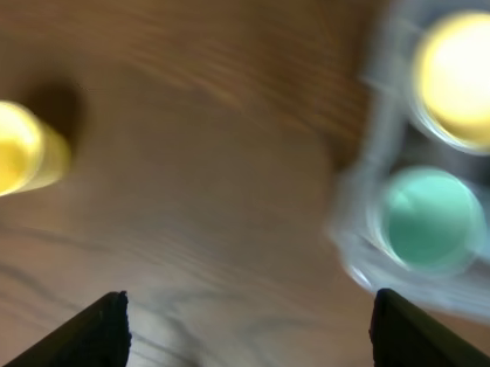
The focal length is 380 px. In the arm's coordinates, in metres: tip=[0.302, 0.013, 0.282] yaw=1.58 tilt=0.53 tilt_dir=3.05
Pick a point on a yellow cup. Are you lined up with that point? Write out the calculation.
Yellow cup: pixel (1, 153)
Going straight down, the gripper lands at: (224, 229)
Error right in the picture ~ -0.213 m
Error up in the picture ~ 0.071 m
Picture right, in the arm's axes = (cos(yaw), sin(yaw)) = (cos(1.58), sin(1.58)) = (-0.009, 1.000)
Picture up, in the arm's axes = (-sin(yaw), cos(yaw)) = (-1.000, -0.009)
Move = error right * picture right + error up * picture up = -0.213 * (-0.009, 1.000) + 0.071 * (-1.000, -0.009) = (-0.069, -0.214) m
Target = tip + move = (0.302, 0.013) + (-0.069, -0.214) = (0.233, -0.201) m
Length of the move = sqrt((-0.069)**2 + (-0.214)**2) = 0.225 m
Lined up (within 0.02 m)? 0.225 >= 0.02, so no
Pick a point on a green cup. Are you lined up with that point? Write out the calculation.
Green cup: pixel (430, 228)
Going straight down, the gripper lands at: (224, 229)
Error right in the picture ~ 0.154 m
Error up in the picture ~ 0.010 m
Picture right, in the arm's axes = (cos(yaw), sin(yaw)) = (cos(1.58), sin(1.58)) = (-0.009, 1.000)
Picture up, in the arm's axes = (-sin(yaw), cos(yaw)) = (-1.000, -0.009)
Move = error right * picture right + error up * picture up = 0.154 * (-0.009, 1.000) + 0.010 * (-1.000, -0.009) = (-0.011, 0.154) m
Target = tip + move = (0.302, 0.013) + (-0.011, 0.154) = (0.291, 0.167) m
Length of the move = sqrt((-0.011)**2 + 0.154**2) = 0.154 m
Lined up (within 0.02 m)? 0.154 >= 0.02, so no
